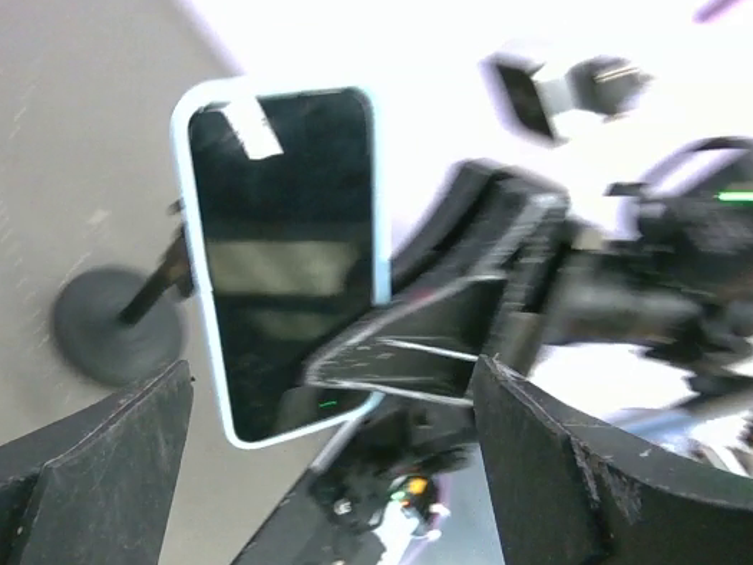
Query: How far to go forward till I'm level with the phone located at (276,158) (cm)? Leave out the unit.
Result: 8.4
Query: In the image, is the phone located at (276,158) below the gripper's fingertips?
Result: no
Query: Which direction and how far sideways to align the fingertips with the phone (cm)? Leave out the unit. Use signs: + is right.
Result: -1.9
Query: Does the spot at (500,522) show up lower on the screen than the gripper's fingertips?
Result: yes
